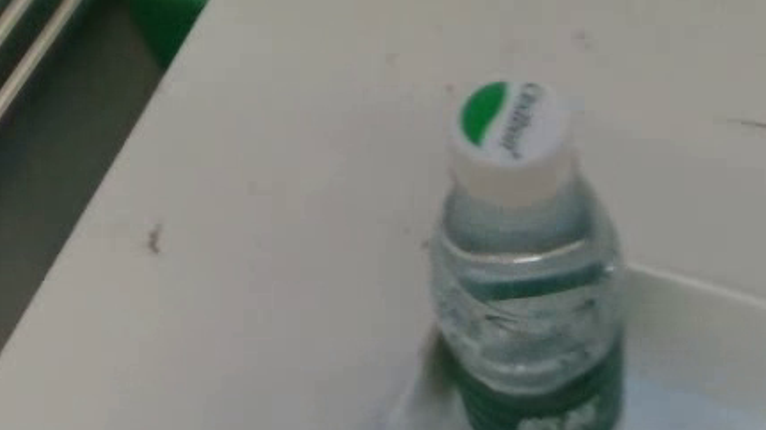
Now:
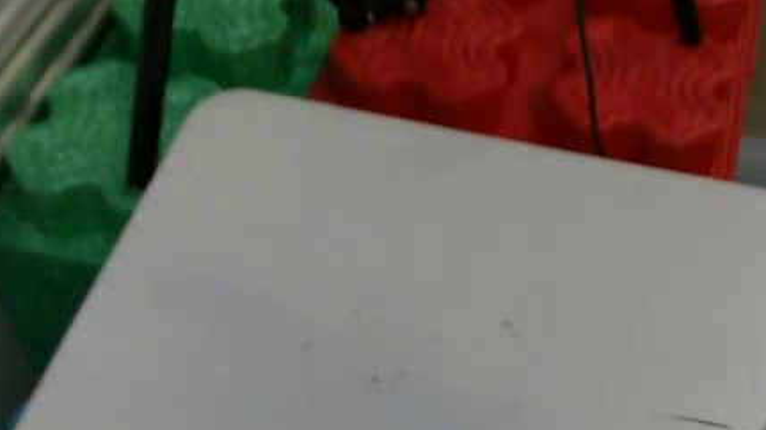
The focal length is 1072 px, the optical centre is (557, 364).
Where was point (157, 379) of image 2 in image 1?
[254, 89]
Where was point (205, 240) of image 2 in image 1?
out of view
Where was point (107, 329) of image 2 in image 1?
[214, 46]
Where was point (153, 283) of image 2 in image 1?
[255, 6]
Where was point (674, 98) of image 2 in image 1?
out of view
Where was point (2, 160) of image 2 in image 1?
out of view
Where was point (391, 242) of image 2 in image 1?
out of view
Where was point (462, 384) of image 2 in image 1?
hidden
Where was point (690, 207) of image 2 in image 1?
out of view
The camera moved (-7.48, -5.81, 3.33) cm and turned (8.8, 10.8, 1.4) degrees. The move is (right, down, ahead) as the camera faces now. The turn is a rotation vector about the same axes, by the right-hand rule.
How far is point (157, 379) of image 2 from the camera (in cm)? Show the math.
Same point in image 1: (254, 89)
Lens distortion: small
Without the rotation = (254, 89) rotated by (-8.8, -10.8, -1.4) degrees = (27, 256)
Shift in x = 27 − 157 = -130 px
Pixels from centre = 27 − 557 = -530 px
Depth = (focal length × move right − pixels from centre × move ahead) ÷ shift = (1072 × (-7.48) − (-530) × 3.33) ÷ (-130) = (-8018.56 − (-1764.9)) ÷ (-130) = -6253.66 ÷ (-130) = 48.1 cm
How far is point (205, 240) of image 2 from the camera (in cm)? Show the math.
Same point in image 1: out of view, so can't triangulate
Depth ≈ 54.2 cm
